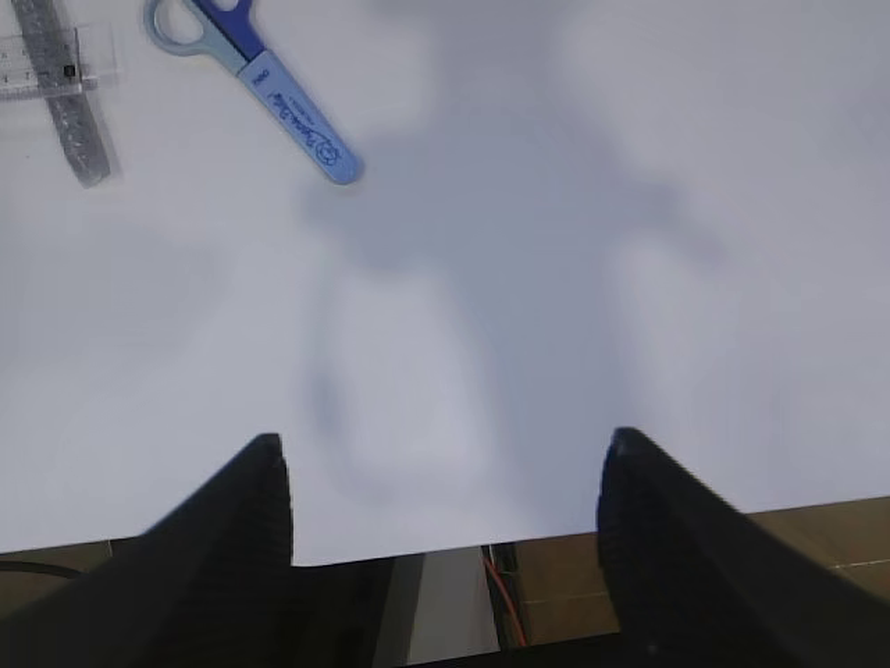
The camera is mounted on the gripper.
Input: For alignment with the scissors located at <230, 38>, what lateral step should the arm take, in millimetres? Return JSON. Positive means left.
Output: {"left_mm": 90}
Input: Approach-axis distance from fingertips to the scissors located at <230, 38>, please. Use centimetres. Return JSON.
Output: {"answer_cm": 23.5}
